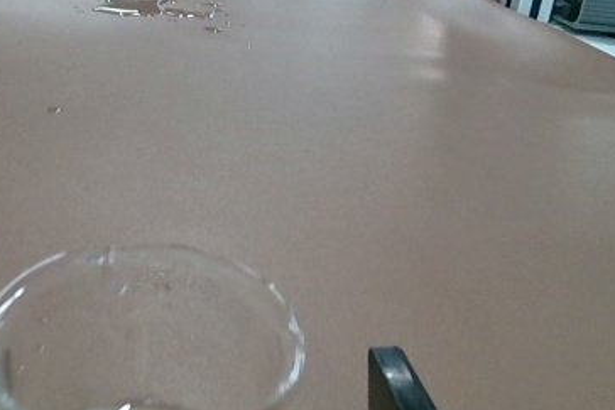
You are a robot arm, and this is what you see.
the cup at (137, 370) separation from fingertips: 2 centimetres
